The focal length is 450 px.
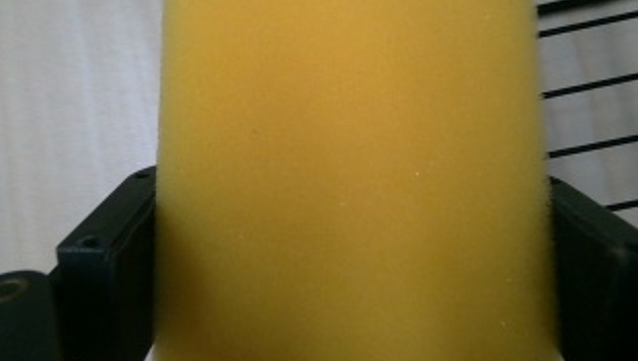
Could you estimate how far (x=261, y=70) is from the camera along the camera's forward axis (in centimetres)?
6.7

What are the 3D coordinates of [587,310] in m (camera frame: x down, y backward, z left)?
(0.018, -0.066, -0.038)

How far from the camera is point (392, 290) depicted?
0.222 ft

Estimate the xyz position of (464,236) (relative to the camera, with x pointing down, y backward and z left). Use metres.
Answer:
(0.008, -0.069, -0.022)

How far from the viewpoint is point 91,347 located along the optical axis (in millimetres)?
60

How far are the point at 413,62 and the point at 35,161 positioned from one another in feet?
0.534

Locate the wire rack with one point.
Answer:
(620, 44)

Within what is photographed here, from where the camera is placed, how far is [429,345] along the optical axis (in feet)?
0.224

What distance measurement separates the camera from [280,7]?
6.8cm

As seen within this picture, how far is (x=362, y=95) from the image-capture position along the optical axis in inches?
2.66

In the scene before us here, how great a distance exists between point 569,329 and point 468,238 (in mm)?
20

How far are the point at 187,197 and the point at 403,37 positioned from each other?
0.041 m

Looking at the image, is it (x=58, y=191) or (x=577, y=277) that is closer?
(x=577, y=277)

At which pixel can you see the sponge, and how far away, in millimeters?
(351, 167), 67 millimeters

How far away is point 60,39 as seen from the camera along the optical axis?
0.172 meters

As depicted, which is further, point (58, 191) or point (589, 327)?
point (58, 191)

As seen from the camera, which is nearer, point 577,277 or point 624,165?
point 577,277

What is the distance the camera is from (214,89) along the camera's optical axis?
6.8 centimetres
